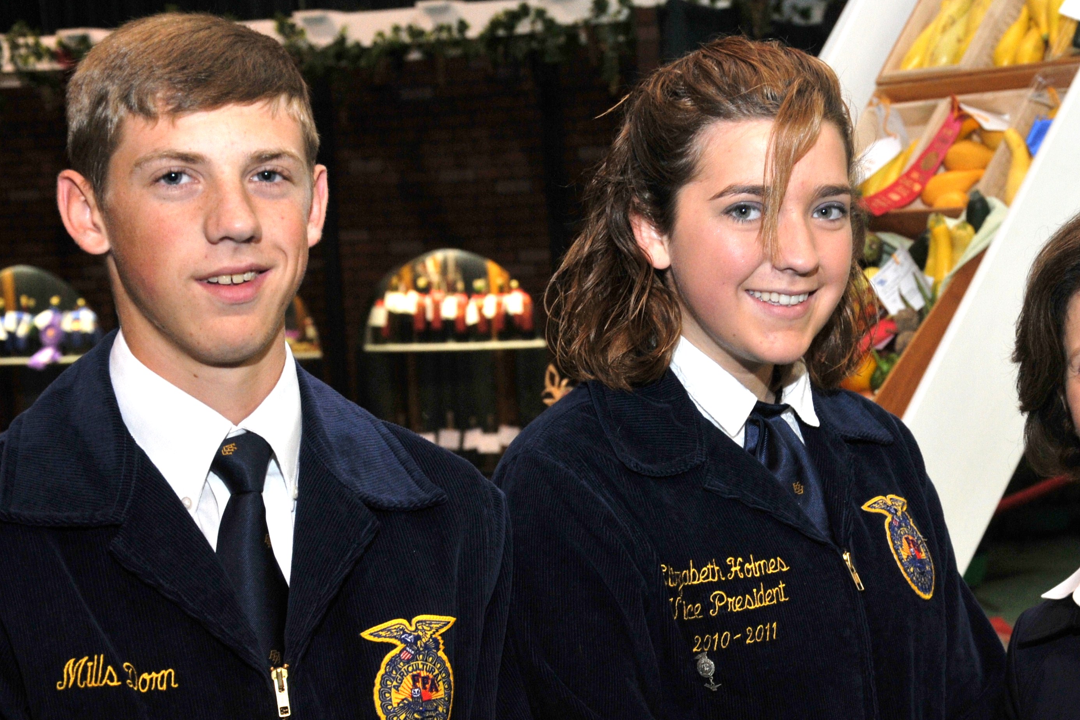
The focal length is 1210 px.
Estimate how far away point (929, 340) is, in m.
2.814
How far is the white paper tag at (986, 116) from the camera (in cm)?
328.7
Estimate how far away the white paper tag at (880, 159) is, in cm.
341.0
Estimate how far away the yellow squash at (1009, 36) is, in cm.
342.0
